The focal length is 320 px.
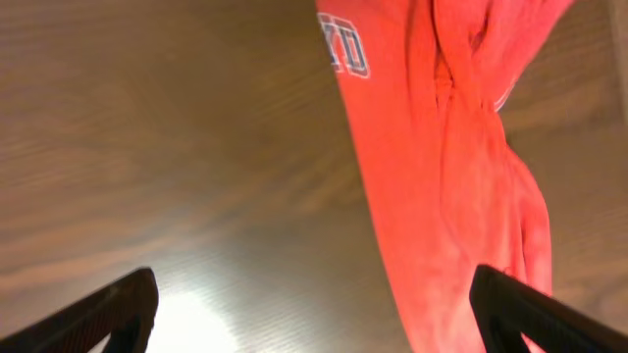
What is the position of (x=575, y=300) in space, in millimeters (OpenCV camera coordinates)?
(300, 143, 358)

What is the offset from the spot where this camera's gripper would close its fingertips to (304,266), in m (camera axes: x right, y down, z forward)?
(-0.006, 0.049, 0.198)

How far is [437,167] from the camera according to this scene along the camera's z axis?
30.8 centimetres

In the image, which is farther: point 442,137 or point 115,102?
point 442,137

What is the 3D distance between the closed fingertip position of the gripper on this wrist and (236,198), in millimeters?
193

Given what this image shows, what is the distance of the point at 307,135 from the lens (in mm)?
283

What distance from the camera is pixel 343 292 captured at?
30.3cm

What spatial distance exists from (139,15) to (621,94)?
19.04 inches

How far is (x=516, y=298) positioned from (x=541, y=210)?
0.319m

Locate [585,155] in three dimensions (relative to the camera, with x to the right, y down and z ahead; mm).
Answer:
(298, -21, 342)

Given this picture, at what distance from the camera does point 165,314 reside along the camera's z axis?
273 mm

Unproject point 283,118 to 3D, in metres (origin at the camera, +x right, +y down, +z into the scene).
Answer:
(-0.024, -0.049, 0.277)

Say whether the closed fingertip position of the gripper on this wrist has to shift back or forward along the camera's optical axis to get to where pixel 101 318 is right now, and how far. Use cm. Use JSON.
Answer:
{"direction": "back", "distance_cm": 2.4}

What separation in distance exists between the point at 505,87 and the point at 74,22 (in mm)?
383

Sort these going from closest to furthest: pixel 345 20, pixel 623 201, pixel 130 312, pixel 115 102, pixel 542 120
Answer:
1. pixel 130 312
2. pixel 115 102
3. pixel 345 20
4. pixel 542 120
5. pixel 623 201

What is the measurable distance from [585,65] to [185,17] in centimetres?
39.7

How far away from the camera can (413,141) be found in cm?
30.1

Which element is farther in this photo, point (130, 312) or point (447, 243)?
point (447, 243)

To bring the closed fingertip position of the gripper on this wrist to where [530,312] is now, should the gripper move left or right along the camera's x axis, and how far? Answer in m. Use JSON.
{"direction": "right", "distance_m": 0.049}

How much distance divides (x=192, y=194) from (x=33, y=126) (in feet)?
0.419

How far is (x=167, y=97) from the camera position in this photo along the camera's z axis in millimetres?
258

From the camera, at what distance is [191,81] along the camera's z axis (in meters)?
0.260

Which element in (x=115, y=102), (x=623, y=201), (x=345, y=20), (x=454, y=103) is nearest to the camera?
(x=115, y=102)

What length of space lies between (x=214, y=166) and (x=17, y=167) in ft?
0.479

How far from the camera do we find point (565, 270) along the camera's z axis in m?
0.351

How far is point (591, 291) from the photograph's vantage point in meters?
0.361
